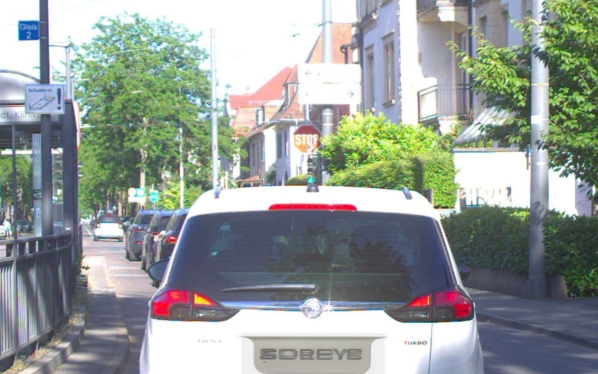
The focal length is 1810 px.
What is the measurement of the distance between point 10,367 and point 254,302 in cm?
558

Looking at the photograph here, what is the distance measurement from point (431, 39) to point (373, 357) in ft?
170

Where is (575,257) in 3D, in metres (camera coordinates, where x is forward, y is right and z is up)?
(27.60, 4.23, -1.07)

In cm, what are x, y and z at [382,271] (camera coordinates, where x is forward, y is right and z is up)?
(890, 41, -41)

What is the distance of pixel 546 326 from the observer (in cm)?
2273

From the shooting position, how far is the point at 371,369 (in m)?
8.99

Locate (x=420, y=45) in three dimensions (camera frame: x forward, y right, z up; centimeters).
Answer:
(6044, 405, 470)

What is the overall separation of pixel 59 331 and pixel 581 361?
559 cm

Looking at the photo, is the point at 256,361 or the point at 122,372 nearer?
the point at 256,361

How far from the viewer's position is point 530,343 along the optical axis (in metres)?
20.7

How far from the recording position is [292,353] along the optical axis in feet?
29.2

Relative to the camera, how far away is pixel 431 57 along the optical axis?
2378 inches

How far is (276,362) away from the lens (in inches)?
374

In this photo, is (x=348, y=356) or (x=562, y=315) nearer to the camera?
(x=348, y=356)

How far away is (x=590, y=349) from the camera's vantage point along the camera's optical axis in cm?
1997

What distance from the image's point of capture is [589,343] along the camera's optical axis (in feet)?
67.8

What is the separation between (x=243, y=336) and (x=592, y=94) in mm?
20007

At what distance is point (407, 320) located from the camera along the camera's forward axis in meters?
8.84

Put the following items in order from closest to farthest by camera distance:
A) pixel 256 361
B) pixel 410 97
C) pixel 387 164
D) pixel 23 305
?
pixel 256 361
pixel 23 305
pixel 387 164
pixel 410 97

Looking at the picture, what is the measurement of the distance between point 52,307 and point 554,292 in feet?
45.1

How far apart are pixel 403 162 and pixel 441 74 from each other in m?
17.9

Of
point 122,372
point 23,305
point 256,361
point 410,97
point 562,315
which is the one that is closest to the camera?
point 256,361

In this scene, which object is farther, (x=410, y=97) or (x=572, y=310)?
(x=410, y=97)
